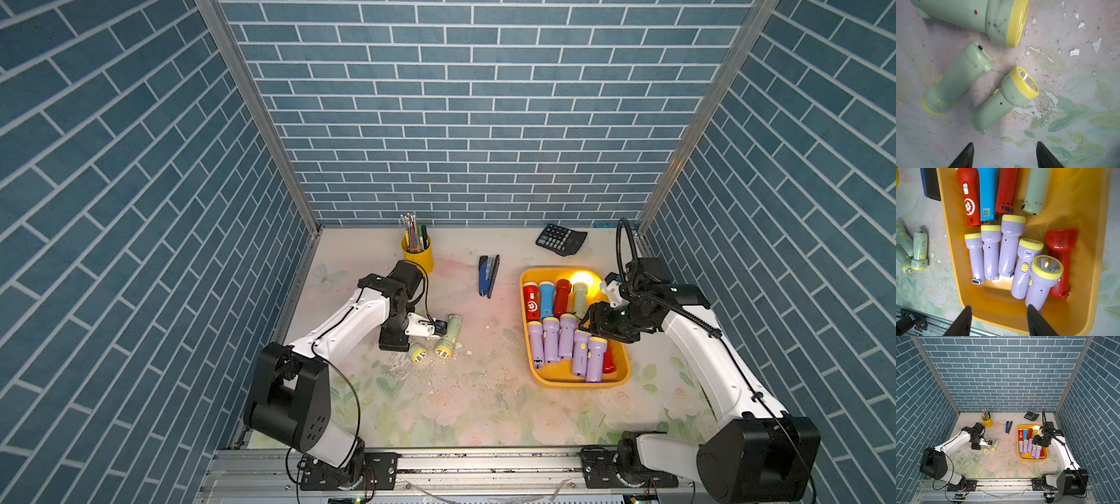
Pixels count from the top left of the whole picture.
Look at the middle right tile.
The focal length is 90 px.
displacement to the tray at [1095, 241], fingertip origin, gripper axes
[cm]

12.6cm right, 4.9cm up and 5.4cm forward to get there.

